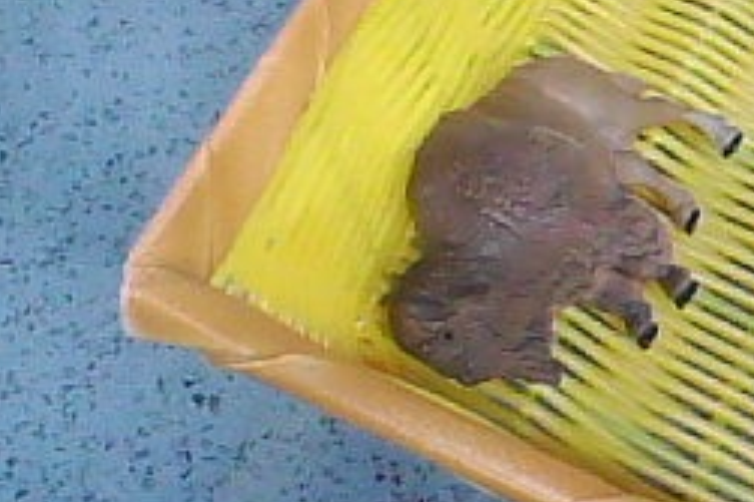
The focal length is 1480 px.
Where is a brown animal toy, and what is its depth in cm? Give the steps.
Position in the image: (533, 184)
Opposite edges: (410, 187), (686, 272)
Size in pixels = √((686 - 410)² + (272 - 187)²) = 289 px
Real size ≈ 5.8 cm
Depth = focal length · real size / size in pixels = 1480 · 5.8 / 289 = 29.7 cm
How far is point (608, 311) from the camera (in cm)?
30.3
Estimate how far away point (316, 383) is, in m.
0.229
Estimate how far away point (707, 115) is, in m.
0.331
